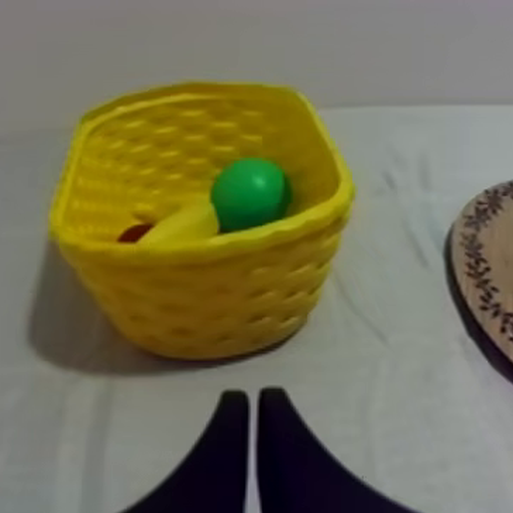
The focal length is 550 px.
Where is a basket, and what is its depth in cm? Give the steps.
Pixel: (202, 289)
Edges: (50, 221), (347, 221)
Span in pixels = 347 − 50 = 297 px
True span ≈ 17.4 cm
Distance = focal length × true span / span in pixels = 550 × 17.4 / 297 = 32.2 cm
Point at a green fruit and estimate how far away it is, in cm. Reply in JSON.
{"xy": [250, 192], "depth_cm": 40.8}
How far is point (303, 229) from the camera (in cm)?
28.8
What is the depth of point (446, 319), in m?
0.363
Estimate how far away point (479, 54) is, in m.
0.602
